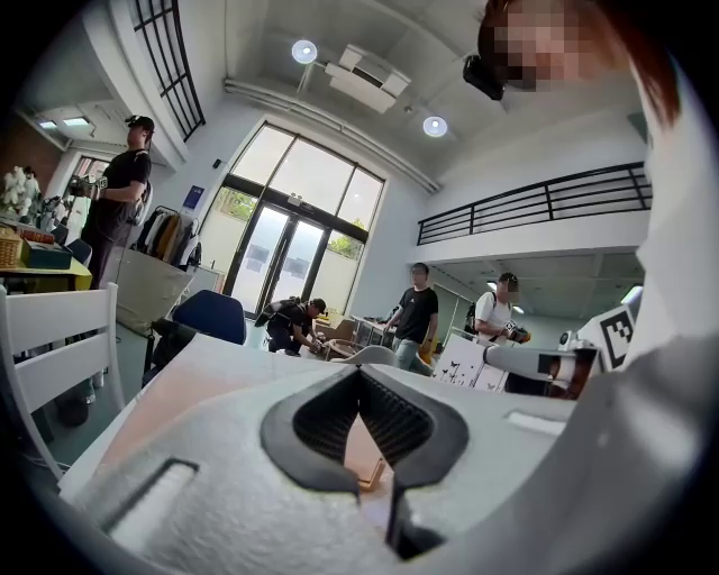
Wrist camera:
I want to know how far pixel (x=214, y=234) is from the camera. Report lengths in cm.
277 cm.
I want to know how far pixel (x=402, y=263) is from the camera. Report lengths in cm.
432 cm.
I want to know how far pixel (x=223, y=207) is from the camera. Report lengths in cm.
282 cm.
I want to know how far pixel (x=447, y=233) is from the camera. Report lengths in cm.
366 cm.
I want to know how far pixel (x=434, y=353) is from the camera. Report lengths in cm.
471 cm.
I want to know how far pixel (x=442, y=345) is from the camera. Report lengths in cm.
508 cm.
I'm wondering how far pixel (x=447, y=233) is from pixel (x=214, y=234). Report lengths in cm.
512 cm.
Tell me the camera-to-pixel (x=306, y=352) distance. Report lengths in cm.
263 cm.
